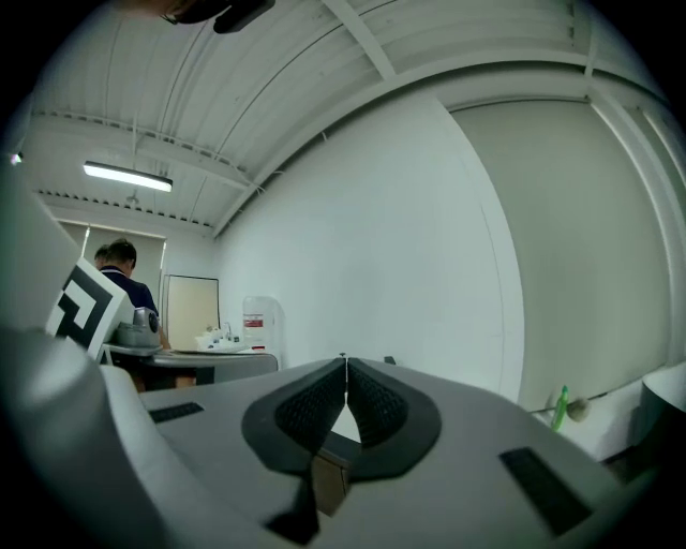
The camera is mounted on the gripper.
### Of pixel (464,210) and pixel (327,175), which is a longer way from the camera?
pixel (327,175)

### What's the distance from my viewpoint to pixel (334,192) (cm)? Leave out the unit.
108.9

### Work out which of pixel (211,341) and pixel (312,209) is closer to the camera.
pixel (312,209)

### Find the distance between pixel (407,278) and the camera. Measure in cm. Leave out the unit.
74.2

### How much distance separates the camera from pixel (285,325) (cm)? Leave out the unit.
121.7

